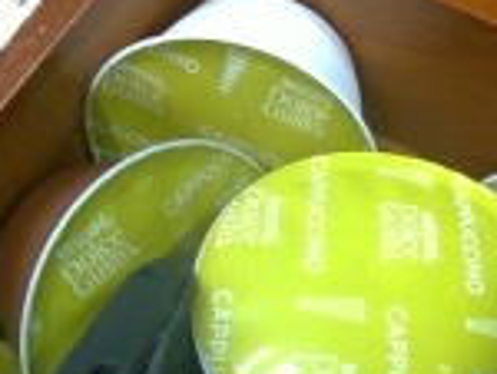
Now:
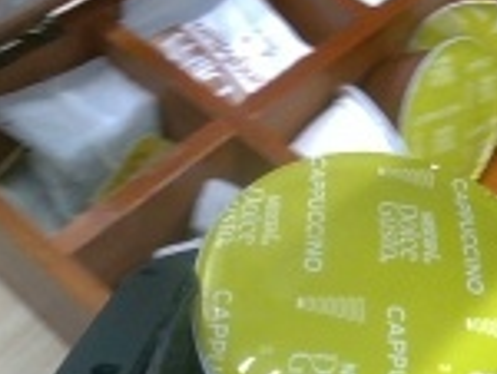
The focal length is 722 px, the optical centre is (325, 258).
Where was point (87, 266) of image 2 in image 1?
out of view
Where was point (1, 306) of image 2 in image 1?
out of view
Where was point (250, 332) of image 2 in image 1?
moved
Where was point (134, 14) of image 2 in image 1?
out of view
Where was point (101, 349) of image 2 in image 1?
on the gripper
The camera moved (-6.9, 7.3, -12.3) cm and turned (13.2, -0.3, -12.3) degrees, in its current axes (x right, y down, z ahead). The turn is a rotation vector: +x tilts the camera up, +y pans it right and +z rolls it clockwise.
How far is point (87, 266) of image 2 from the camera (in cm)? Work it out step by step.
In image 1: out of view, so can't triangulate
Estimated depth: about 17.6 cm
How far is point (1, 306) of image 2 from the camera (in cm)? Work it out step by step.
In image 1: out of view, so can't triangulate
Estimated depth: about 22.0 cm
